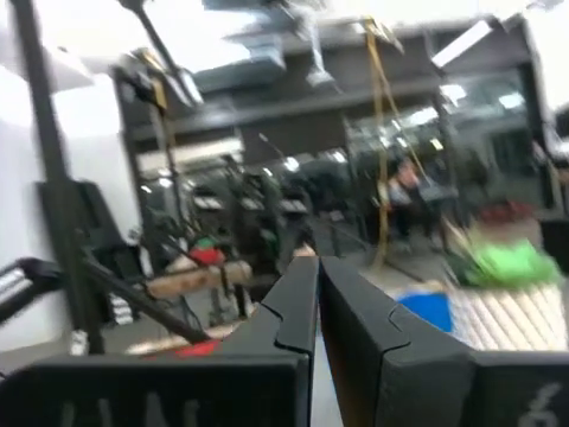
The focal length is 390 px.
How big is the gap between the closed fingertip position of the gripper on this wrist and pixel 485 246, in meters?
0.466

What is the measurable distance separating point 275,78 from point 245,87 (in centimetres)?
35.6

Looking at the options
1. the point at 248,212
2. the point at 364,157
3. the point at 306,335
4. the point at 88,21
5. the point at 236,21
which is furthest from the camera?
the point at 364,157

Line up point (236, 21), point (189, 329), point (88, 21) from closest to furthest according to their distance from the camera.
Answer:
point (189, 329) → point (88, 21) → point (236, 21)

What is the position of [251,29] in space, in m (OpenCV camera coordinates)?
(-0.304, -1.720, 3.593)

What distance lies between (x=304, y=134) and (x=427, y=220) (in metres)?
1.674

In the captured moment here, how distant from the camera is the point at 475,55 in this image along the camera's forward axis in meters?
4.539

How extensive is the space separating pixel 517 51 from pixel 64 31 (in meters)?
4.781

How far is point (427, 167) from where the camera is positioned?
4.483 meters

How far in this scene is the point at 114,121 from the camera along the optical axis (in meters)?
3.526

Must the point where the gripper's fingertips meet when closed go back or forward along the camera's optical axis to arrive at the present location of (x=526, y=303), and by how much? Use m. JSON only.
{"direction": "forward", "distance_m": 0.326}

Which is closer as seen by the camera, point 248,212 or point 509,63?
point 248,212

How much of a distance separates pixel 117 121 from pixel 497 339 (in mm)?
3691

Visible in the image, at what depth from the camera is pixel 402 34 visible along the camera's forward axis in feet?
14.806

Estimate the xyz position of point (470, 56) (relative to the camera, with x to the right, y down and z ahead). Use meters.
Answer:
(2.198, -1.861, 4.537)

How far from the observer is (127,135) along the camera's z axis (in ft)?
11.530

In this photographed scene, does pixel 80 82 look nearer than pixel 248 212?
No

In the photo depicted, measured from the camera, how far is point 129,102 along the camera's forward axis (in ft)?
11.634

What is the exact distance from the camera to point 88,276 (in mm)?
697

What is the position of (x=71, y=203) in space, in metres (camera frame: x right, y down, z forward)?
(-0.379, -0.018, 0.687)

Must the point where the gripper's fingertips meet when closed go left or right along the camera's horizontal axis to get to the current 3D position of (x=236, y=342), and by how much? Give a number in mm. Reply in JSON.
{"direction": "left", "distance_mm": 19}

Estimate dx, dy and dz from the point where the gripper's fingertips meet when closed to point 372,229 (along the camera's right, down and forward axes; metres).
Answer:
(0.996, 0.163, 4.314)

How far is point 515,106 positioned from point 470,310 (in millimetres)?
4983

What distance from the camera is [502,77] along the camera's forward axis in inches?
178.88

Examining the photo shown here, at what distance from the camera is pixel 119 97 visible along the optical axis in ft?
11.567

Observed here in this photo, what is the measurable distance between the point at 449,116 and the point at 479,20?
3.957ft

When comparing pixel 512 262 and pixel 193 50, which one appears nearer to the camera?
pixel 512 262
